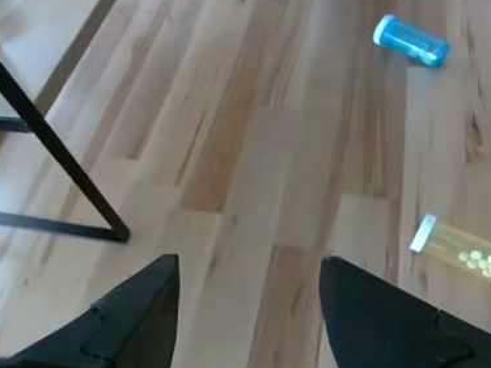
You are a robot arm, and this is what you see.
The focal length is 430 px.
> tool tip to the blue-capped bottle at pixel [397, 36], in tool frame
right by 14.9 cm / up by 6.7 cm / forward by 31.2 cm
